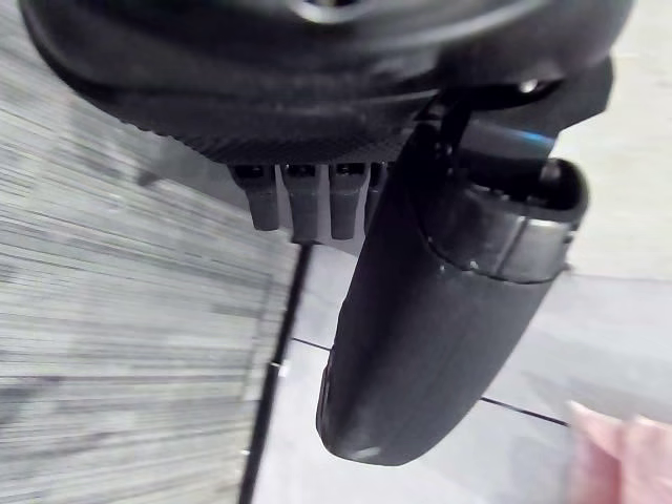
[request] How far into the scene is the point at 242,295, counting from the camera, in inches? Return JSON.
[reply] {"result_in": 32.4}
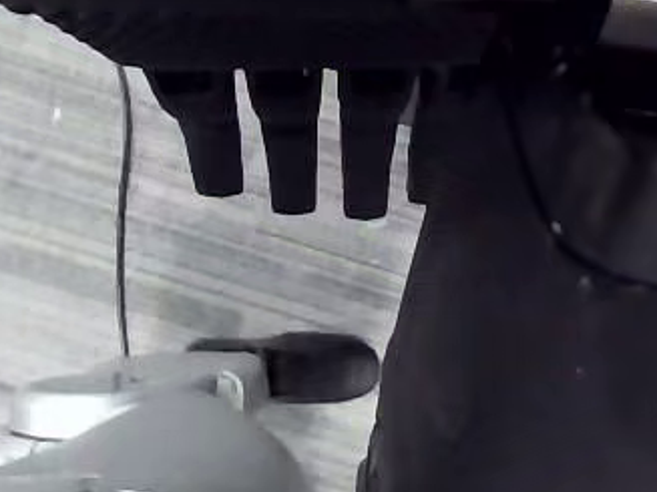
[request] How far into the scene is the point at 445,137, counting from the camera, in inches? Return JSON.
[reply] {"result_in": 3.1}
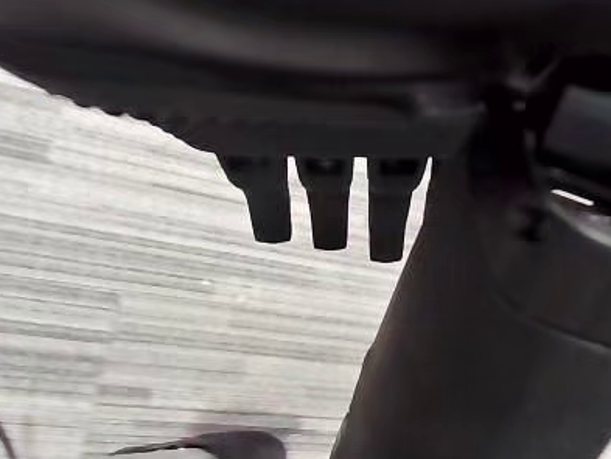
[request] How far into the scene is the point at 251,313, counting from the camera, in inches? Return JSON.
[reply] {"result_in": 25.7}
